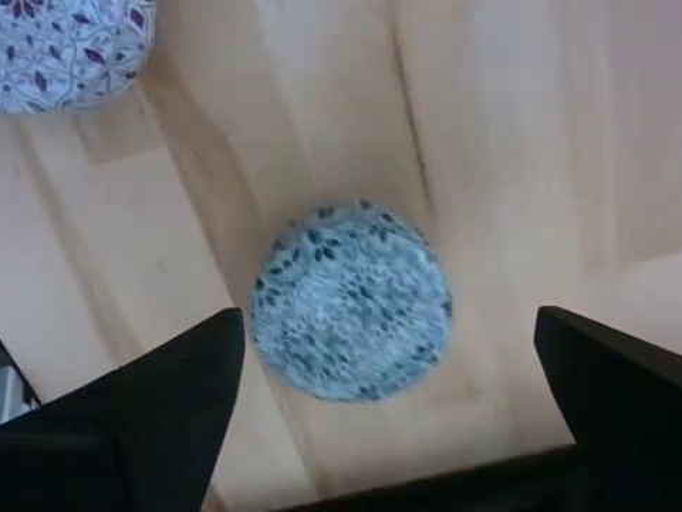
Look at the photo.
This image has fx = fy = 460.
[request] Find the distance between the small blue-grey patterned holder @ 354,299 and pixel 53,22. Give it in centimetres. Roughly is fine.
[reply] Close to 10 cm.
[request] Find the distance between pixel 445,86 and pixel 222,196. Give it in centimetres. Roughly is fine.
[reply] Close to 9 cm.
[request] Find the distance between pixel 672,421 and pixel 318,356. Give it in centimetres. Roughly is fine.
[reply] Close to 10 cm.
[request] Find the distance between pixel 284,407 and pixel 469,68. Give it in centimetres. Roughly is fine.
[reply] Close to 15 cm.
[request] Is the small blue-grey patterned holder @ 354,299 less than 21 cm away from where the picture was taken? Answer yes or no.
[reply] Yes.
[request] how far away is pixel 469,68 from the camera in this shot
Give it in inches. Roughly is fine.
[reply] Maybe 6 in.
